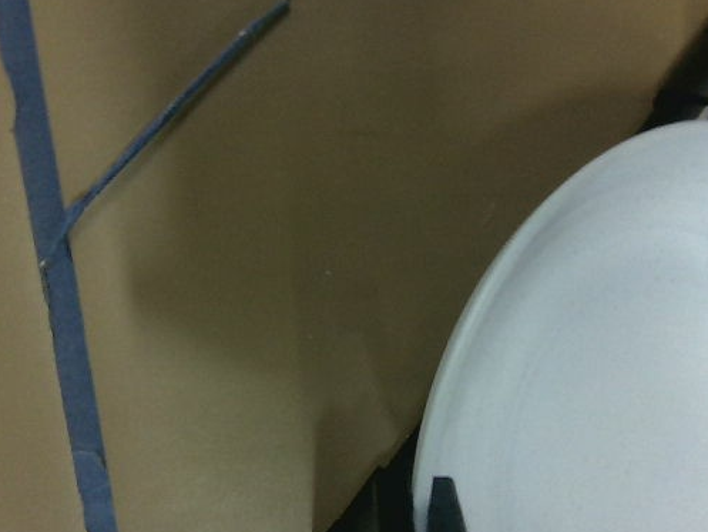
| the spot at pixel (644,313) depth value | 0.202 metres |
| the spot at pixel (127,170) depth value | 0.194 metres |
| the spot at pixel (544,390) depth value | 0.196 metres |
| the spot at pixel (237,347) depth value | 0.210 metres |
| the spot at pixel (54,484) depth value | 0.208 metres |
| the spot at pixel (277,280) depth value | 0.208 metres |
